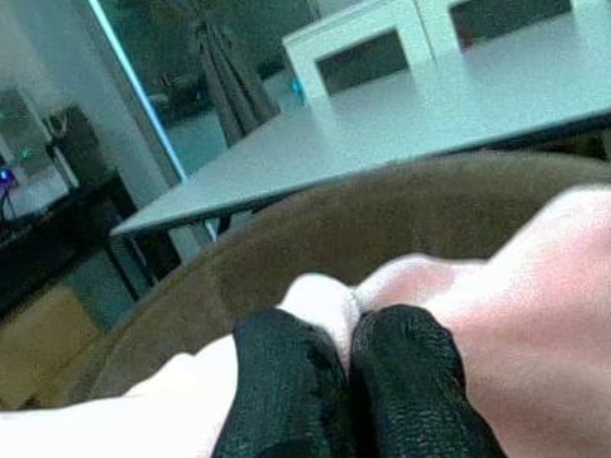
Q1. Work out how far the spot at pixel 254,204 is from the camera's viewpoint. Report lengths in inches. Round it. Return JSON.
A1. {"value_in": 38}

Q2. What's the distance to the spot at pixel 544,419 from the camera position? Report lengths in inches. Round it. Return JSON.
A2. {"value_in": 4}

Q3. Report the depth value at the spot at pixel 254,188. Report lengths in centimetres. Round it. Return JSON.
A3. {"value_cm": 101}

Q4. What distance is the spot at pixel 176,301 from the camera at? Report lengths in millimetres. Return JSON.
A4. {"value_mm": 820}

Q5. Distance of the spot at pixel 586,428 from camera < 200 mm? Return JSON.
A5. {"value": true}

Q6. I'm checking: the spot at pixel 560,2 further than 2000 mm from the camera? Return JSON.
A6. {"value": false}

